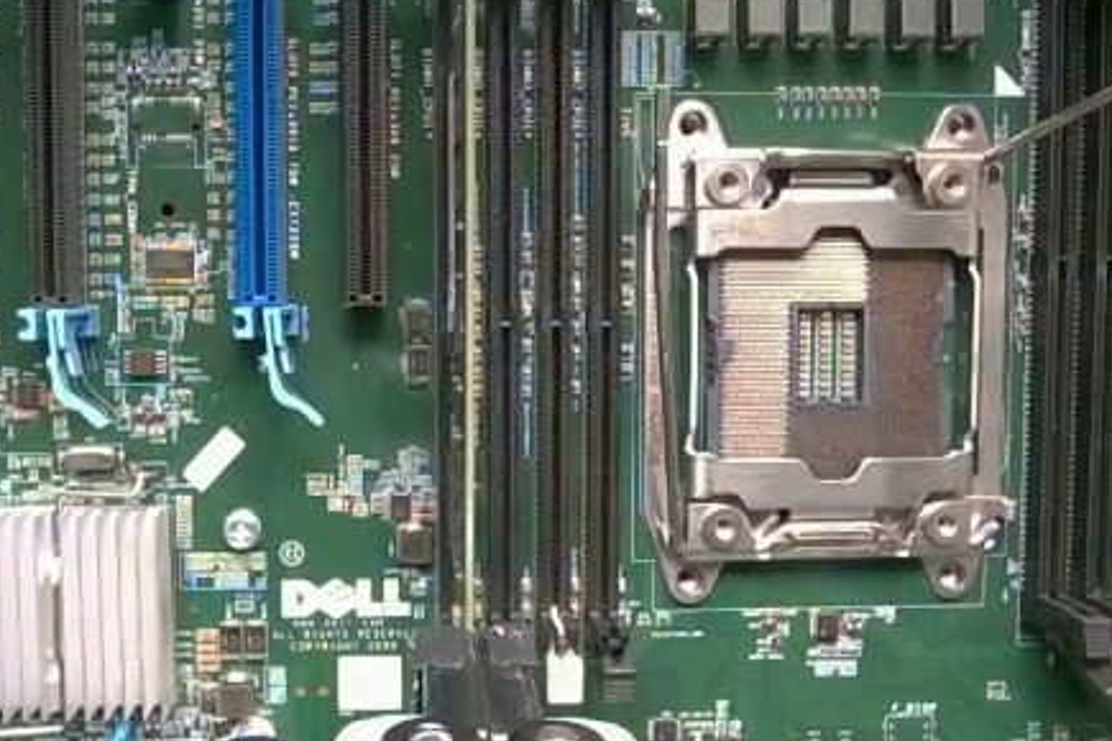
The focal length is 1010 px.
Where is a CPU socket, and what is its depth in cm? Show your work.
Pixel: (824, 338)
Endpoints: (823, 150), (826, 557)
Apparent size = sqrt((826 - 823)^2 + (557 - 150)^2) = 407 px
Physical size: about 8.3 cm
Depth = focal length * physical size / apparent size = 1010 * 8.3 / 407 = 20.6 cm
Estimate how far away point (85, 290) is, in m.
0.20
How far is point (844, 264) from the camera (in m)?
0.20
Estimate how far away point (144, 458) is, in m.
0.21
